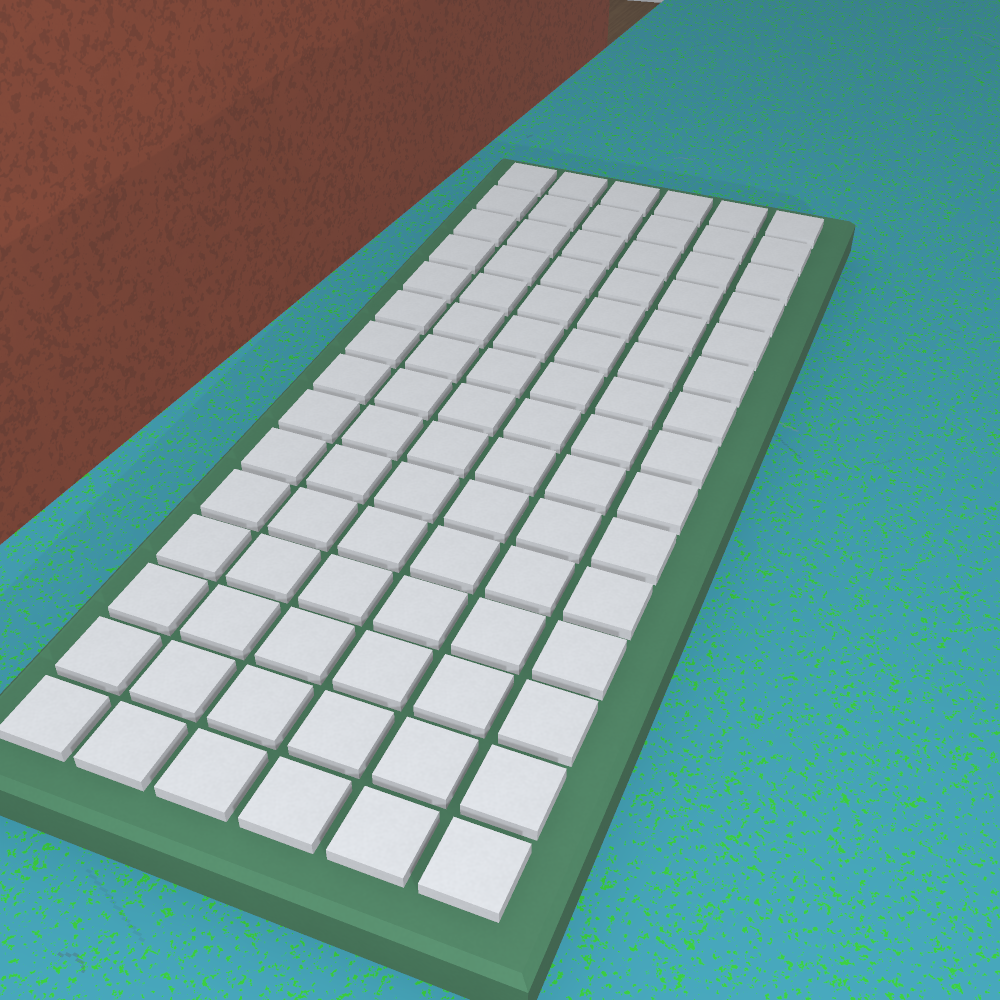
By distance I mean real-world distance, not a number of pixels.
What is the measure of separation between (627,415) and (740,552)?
0.048 m

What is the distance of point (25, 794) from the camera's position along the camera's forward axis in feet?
0.844

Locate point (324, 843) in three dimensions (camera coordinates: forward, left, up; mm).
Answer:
(247, 33, -65)

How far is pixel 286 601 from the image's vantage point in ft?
0.971

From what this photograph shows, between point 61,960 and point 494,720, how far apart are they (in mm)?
95

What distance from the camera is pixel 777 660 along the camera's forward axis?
302mm

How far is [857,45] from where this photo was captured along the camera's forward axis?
23.42 inches

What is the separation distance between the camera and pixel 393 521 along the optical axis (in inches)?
12.35

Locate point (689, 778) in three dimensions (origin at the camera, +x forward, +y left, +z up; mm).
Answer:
(276, -40, -59)

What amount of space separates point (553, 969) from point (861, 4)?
54.1 cm

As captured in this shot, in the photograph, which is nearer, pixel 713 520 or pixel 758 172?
pixel 713 520

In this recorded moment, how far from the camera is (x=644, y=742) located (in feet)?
0.919

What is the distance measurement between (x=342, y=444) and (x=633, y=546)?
3.33 inches

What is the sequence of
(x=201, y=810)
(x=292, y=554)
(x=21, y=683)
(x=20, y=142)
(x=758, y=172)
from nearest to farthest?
1. (x=201, y=810)
2. (x=21, y=683)
3. (x=292, y=554)
4. (x=758, y=172)
5. (x=20, y=142)

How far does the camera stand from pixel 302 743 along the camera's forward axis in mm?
261

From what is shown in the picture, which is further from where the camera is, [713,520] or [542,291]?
[542,291]

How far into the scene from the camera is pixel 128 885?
0.256m
